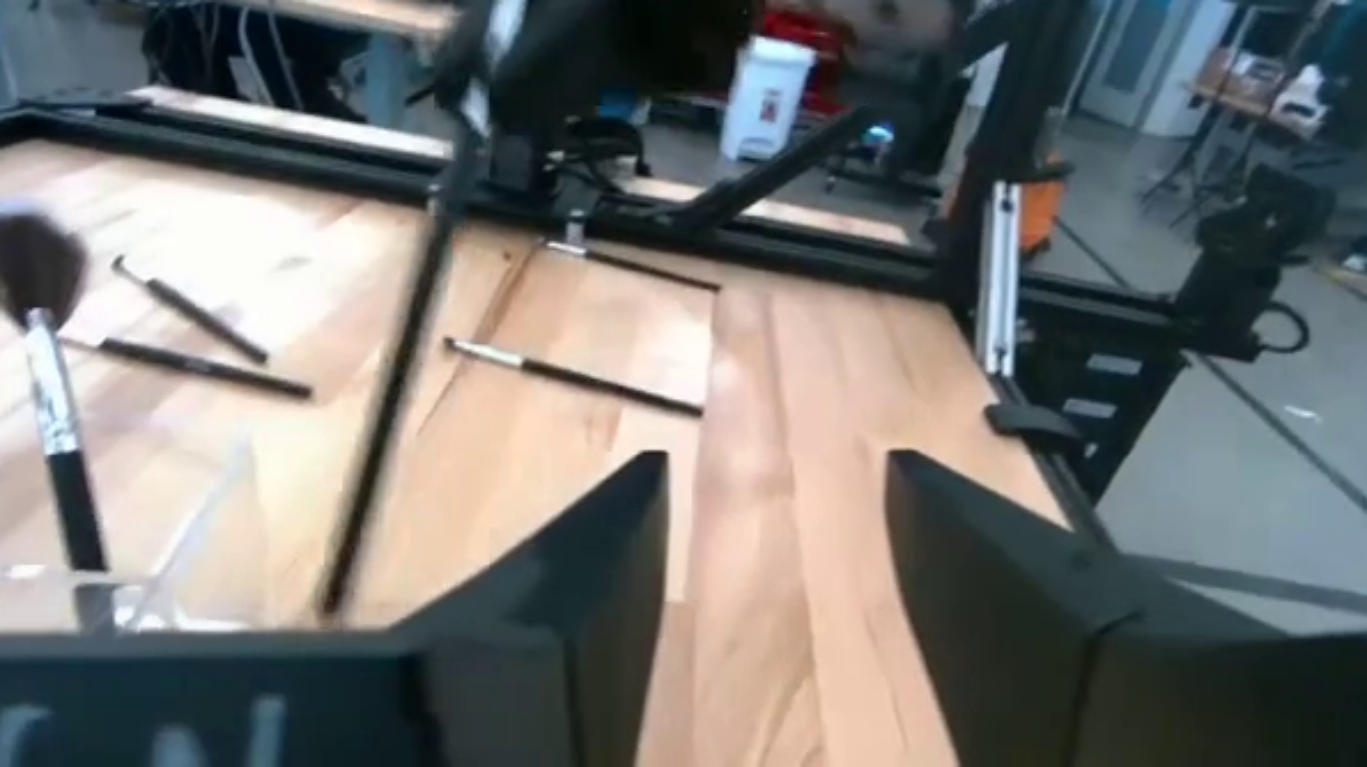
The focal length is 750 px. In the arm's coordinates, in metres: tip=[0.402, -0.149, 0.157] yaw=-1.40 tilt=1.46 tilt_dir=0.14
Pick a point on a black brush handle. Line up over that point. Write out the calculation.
Black brush handle: pixel (161, 357)
Where the gripper would land: below the picture
Offset right in the picture ≈ -0.251 m
Offset up in the picture ≈ 0.232 m
Picture right, in the arm's axes = (cos(yaw), sin(yaw)) = (cos(-1.40), sin(-1.40)) = (0.170, -0.985)
Picture up, in the arm's axes = (-sin(yaw), cos(yaw)) = (0.985, 0.170)
Move = offset right × picture right + offset up × picture up = -0.251 × (0.170, -0.985) + 0.232 × (0.985, 0.170) = (0.186, 0.287) m
Goal = tip + move = (0.402, -0.149) + (0.186, 0.287) = (0.588, 0.138) m
Length of the move = √(0.186² + 0.287²) = 0.342 m
Lined up before the move (within 0.02 m)? 0.342 ≥ 0.02, so no
